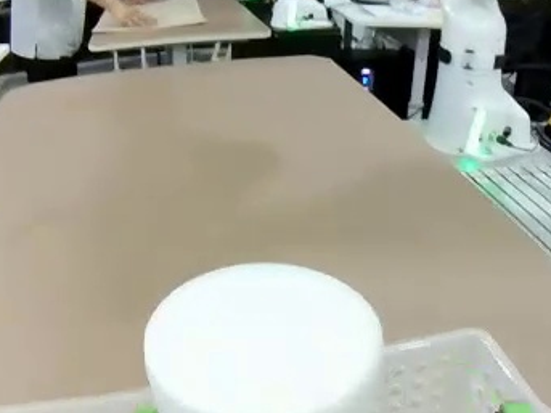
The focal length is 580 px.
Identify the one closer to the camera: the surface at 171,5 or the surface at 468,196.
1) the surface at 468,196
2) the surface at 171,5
1)
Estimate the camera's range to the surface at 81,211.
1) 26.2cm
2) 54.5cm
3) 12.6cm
2)
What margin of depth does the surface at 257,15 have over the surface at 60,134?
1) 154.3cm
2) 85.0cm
1)
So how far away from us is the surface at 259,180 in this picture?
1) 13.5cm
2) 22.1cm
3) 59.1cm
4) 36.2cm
3)
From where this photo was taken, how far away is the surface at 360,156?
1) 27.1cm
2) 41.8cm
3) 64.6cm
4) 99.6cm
3)
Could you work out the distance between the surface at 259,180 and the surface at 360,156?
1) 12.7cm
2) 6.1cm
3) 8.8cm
1)
